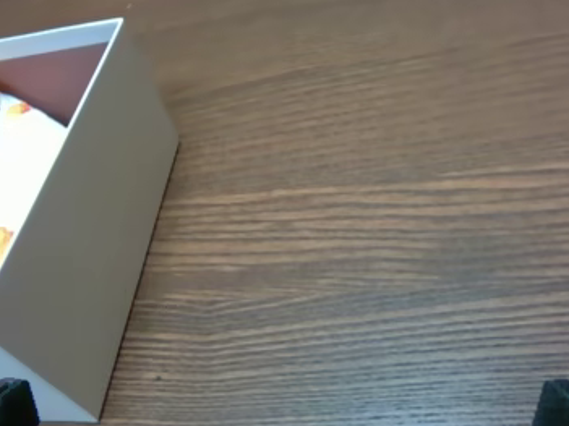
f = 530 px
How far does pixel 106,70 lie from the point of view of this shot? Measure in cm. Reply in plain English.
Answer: From the viewpoint of this photo, pixel 106,70 is 26.3 cm away.
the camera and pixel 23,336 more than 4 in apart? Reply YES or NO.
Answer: YES.
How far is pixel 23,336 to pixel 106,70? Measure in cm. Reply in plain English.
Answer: Measured point to point, pixel 23,336 and pixel 106,70 are 13.7 cm apart.
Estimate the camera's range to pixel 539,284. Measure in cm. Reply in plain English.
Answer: Pixel 539,284 has a depth from the camera of 23.9 cm.
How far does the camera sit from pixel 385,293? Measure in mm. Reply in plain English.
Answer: The z-distance from the camera to pixel 385,293 is 252 mm.
